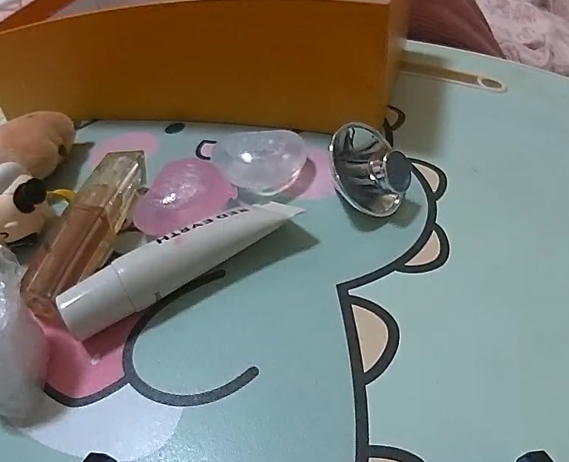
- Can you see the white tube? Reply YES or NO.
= YES.
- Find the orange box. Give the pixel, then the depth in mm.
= (x=200, y=50), 191 millimetres
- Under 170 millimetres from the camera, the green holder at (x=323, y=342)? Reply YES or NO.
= Not in view.
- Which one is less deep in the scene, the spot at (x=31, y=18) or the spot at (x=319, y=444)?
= spot at (x=319, y=444)
